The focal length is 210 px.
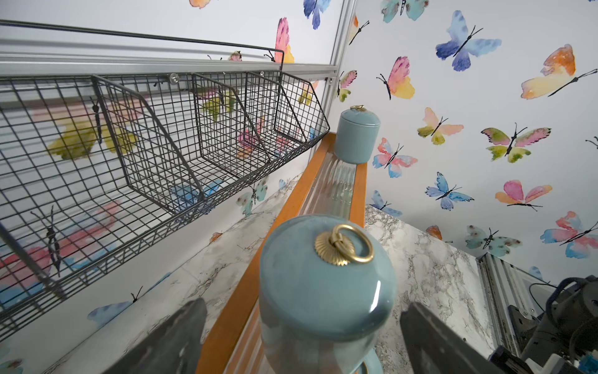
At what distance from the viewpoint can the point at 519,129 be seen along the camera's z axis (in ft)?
1.92

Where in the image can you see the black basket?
[145, 136]

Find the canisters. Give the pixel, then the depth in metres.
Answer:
(326, 291), 0.100 metres

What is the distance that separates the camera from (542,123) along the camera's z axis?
0.56 m

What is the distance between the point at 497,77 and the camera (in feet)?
1.85

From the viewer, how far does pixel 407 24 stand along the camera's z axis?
616 mm

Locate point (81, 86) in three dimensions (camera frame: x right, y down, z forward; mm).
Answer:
(-221, -97, 210)

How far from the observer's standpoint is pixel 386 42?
659mm

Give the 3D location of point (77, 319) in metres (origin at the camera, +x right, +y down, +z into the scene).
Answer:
(-0.346, 0.186, 0.321)

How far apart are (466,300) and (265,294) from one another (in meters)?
0.71

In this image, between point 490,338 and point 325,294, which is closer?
point 325,294

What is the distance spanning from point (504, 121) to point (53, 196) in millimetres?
942

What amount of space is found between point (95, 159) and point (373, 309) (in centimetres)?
34.9

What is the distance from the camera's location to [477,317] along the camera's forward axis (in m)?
0.55

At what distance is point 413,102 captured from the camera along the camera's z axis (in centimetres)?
68.9

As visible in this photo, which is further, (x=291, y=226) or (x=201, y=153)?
(x=201, y=153)

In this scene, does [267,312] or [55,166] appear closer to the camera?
[267,312]

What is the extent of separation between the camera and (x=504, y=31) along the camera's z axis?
1.729 feet

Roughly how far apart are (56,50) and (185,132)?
0.507ft
